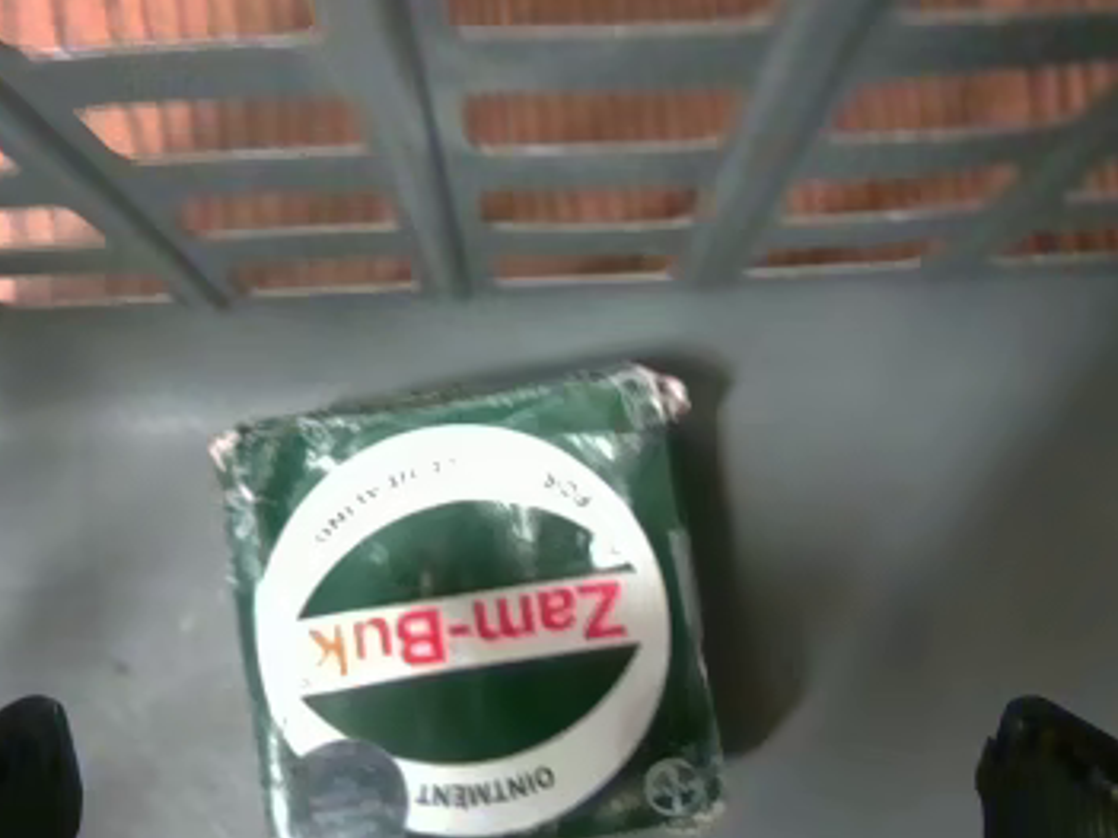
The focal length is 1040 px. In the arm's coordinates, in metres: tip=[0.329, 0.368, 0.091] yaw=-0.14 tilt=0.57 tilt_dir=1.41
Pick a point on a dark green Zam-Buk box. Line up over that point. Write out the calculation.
Dark green Zam-Buk box: pixel (460, 543)
Going straight down, the gripper lands at: (506, 682)
Offset right in the picture ≈ -0.006 m
Offset up in the picture ≈ 0.019 m
Picture right, in the arm's axes = (cos(yaw), sin(yaw)) = (cos(-0.14), sin(-0.14)) = (0.990, -0.140)
Picture up, in the arm's axes = (-sin(yaw), cos(yaw)) = (0.140, 0.990)
Move = offset right × picture right + offset up × picture up = -0.006 × (0.990, -0.140) + 0.019 × (0.140, 0.990) = (-0.003, 0.020) m
Target = tip + move = (0.329, 0.368) + (-0.003, 0.020) = (0.326, 0.388) m
Distance to move = √((-0.003)² + 0.020²) = 0.02022 m
Lined up to begin with (within 0.02 m)? 0.02022 ≥ 0.02, so no
